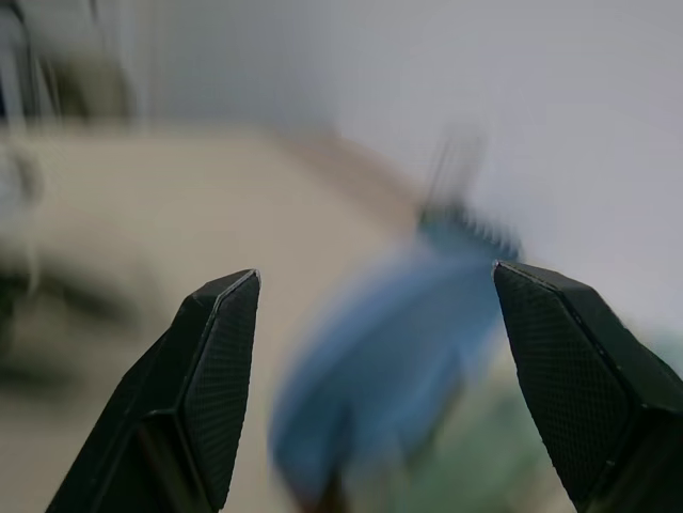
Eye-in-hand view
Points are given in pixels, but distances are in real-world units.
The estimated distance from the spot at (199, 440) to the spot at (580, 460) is 0.061 m.
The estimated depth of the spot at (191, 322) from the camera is 0.071 m.
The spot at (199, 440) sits 0.063 m from the camera.
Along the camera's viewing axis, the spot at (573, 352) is 0.069 m out.
